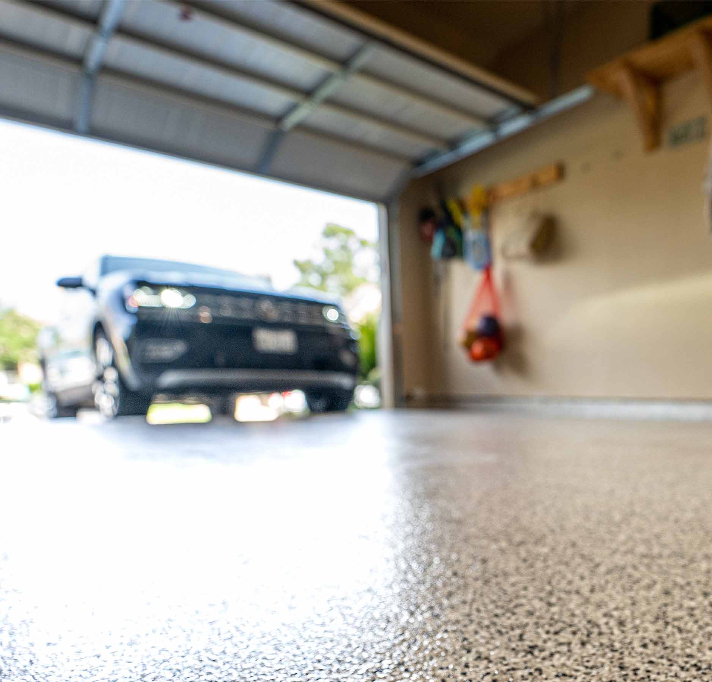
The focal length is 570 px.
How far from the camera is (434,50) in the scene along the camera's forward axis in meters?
4.20

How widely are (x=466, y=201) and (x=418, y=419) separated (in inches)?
120

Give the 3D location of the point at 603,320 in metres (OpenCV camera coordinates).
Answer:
(2.08, -0.18, 4.77)

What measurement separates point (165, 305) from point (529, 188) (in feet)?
12.0

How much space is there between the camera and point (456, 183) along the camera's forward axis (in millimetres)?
6172

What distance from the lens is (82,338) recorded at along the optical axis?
390 cm

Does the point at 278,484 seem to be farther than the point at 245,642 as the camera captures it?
Yes

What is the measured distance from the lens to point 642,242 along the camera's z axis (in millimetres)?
4488

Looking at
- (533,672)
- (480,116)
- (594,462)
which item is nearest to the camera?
(533,672)

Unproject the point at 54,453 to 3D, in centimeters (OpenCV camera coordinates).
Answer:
(-99, 37, 186)

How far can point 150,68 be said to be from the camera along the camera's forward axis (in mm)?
4145

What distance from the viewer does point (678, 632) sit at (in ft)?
1.42

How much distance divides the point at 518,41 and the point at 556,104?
113 cm

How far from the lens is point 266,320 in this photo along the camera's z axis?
366 cm

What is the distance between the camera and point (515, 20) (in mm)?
5273

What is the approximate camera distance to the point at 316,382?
12.6 ft

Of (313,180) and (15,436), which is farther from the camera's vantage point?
(313,180)

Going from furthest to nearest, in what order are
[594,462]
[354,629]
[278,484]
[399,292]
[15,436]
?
[399,292] > [15,436] > [594,462] > [278,484] > [354,629]

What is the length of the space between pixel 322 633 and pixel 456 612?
0.12 meters

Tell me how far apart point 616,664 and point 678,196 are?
4.70 m

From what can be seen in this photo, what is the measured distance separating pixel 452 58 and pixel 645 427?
3.00 metres

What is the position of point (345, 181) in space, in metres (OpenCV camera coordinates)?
(-0.11, -1.65, 5.82)

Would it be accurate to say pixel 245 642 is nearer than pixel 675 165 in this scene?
Yes
